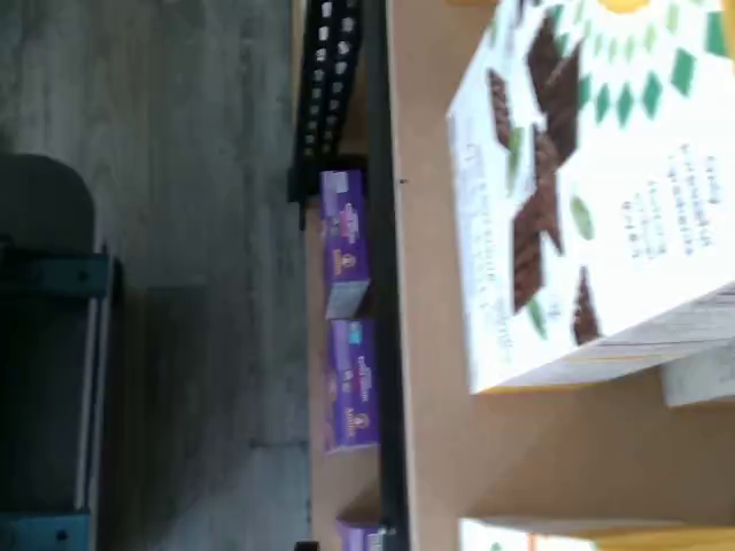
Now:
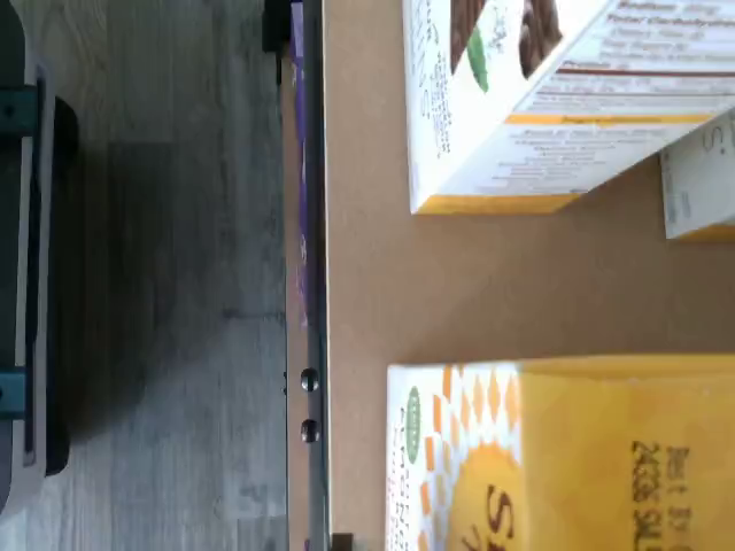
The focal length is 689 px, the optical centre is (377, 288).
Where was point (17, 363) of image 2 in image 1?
[77, 505]
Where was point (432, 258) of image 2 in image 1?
[490, 429]
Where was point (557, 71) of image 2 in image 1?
[598, 345]
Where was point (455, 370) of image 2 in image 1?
[540, 538]
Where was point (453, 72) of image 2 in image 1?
[514, 315]
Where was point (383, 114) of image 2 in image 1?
[447, 318]
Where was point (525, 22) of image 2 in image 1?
[576, 314]
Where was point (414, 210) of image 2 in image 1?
[473, 391]
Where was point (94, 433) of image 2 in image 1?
out of view
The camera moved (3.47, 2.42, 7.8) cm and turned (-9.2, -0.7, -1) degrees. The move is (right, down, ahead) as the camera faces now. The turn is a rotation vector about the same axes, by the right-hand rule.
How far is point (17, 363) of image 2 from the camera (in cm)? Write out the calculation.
Match in image 1: (77, 505)
Lens distortion: small
Corrected for the turn = (77, 505) rotated by (9.2, 0.7, 1) degrees = (95, 383)
Parallax in x = 95 - 17 = 78 px
Pixels from centre = 95 - 377 = -282 px
Depth = (focal length · move right - pixels from centre · move ahead) / parallax = (689 · 3.47 - (-282) · 7.8) / 78 = (2390.83 - (-2199.6)) / 78 = 4590.43 / 78 = 58.9 cm
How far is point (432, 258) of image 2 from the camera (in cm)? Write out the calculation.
Match in image 1: (490, 429)
Lens distortion: small
Corrected for the turn = (490, 429) rotated by (9.2, 0.7, 1) degrees = (495, 319)
Parallax in x = 495 - 432 = 63 px
Pixels from centre = 495 - 377 = 118 px
Depth = (focal length · move right - pixels from centre · move ahead) / parallax = (689 · 3.47 - 118 · 7.8) / 63 = (2390.83 - 920.4) / 63 = 1470.43 / 63 = 23.3 cm
